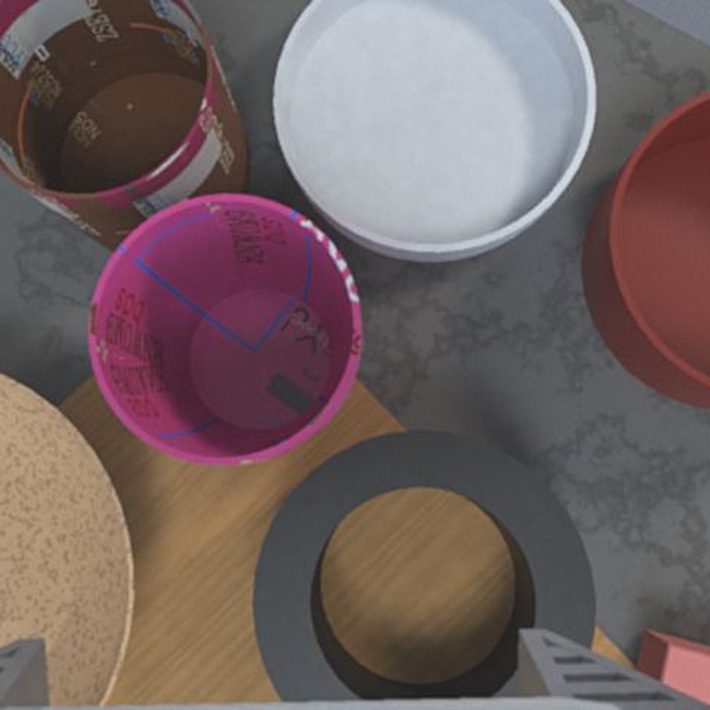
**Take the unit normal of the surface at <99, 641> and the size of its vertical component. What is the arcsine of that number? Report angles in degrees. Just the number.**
44

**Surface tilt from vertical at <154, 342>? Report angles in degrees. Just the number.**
12

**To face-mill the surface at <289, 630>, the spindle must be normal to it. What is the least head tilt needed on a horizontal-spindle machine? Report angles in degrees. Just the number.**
90

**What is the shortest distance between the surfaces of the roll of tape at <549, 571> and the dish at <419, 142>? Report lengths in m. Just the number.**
0.070

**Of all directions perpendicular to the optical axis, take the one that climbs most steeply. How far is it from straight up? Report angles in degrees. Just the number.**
82

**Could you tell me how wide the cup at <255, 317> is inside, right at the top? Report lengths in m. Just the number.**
0.082

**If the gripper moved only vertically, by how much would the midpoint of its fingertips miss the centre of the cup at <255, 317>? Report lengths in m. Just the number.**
0.088

